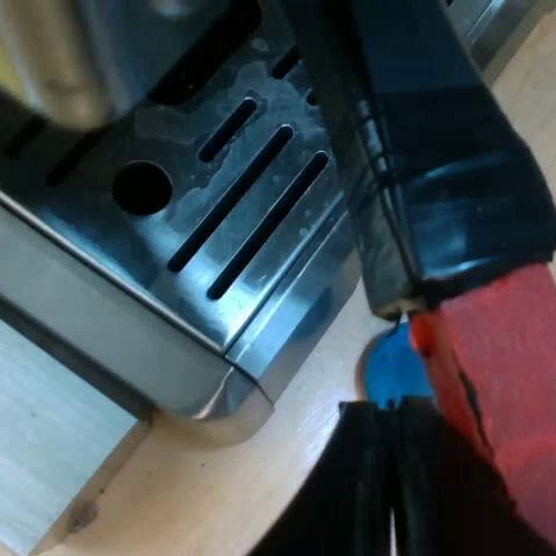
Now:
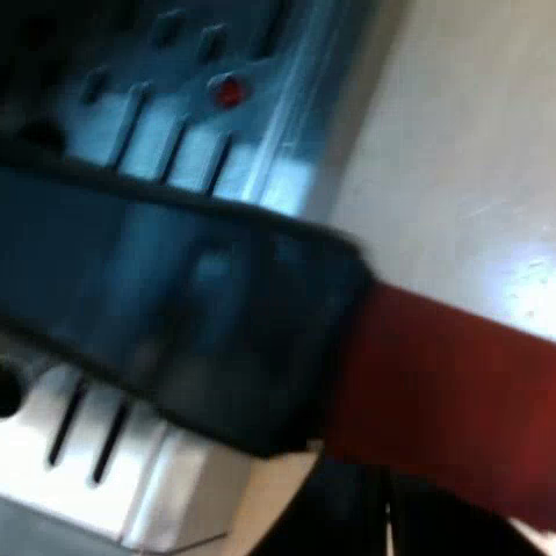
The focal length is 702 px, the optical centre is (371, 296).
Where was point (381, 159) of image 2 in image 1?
hidden
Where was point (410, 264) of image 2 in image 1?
hidden
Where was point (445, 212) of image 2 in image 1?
hidden
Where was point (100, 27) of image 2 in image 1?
out of view
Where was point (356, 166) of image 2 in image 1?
hidden
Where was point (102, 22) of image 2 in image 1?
out of view
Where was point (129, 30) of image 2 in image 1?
out of view
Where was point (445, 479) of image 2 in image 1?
on the gripper
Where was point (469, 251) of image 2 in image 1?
hidden
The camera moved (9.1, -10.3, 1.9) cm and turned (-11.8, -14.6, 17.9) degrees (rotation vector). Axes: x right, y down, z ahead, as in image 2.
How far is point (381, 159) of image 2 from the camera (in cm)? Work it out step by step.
Same point in image 1: hidden, so can't triangulate
Depth ~ 27.6 cm
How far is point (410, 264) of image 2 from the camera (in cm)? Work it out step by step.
Same point in image 1: hidden, so can't triangulate
Depth ~ 27.3 cm
